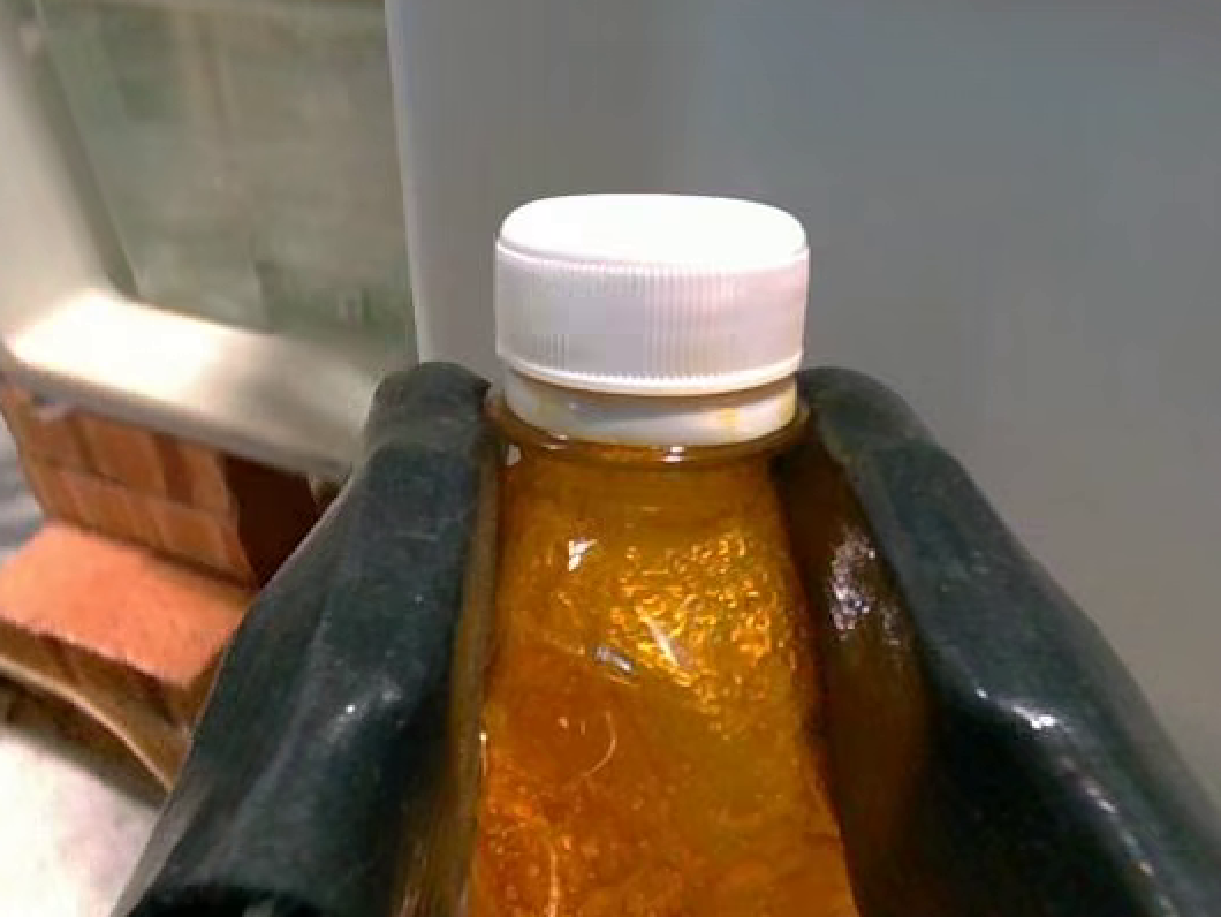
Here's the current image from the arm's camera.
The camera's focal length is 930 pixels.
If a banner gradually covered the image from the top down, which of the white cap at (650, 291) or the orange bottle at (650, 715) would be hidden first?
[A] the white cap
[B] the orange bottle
[A]
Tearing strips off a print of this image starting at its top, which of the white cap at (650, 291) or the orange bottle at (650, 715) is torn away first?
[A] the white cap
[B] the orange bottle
[A]
